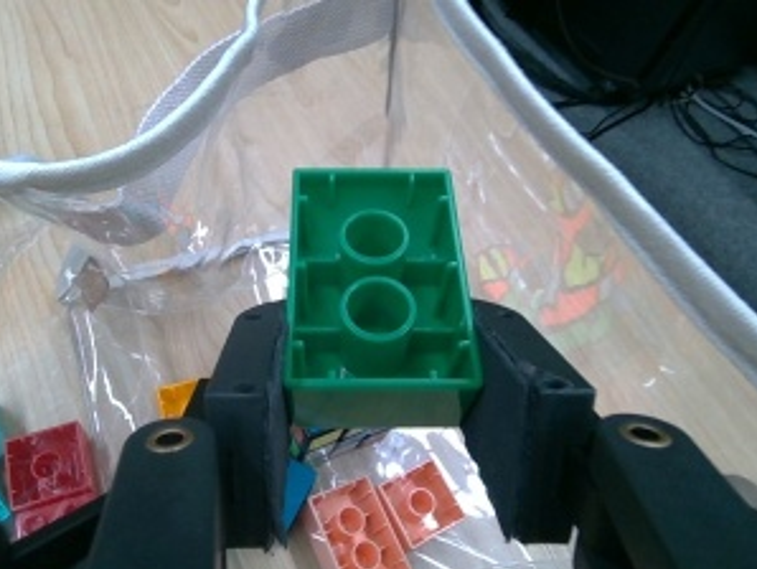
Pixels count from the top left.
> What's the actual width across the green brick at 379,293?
Something like 0.030 m.
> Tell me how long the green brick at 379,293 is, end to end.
0.048 m.
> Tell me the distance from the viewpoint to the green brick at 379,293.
It's roughly 0.091 m from the lens.
